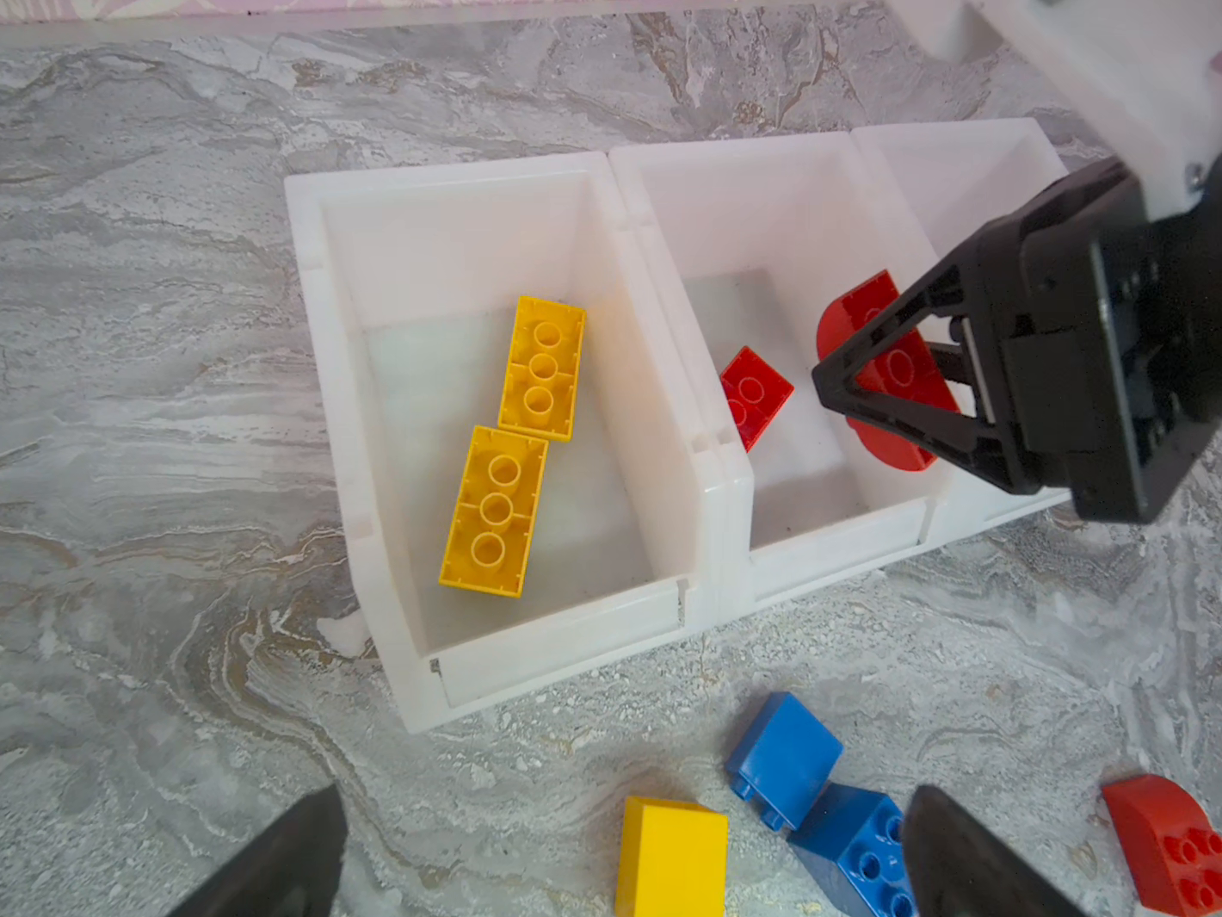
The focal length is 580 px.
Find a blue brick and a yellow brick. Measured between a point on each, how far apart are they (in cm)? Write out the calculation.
Blue brick: pixel (787, 753), depth ≈ 23.9 cm
Yellow brick: pixel (546, 344), depth ≈ 27.5 cm
Difference across the image ≈ 19.5 cm
Depth difference = 27.5 − 23.9 = 3.6 cm
Total distance = √(difference across the image² + depth difference²) = √(19.5² + 3.6²) = 19.8 cm
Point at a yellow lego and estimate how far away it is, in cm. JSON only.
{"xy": [672, 858], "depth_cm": 20.3}
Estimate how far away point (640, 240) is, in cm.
22.5
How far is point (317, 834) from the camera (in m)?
0.087
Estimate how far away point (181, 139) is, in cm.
28.9
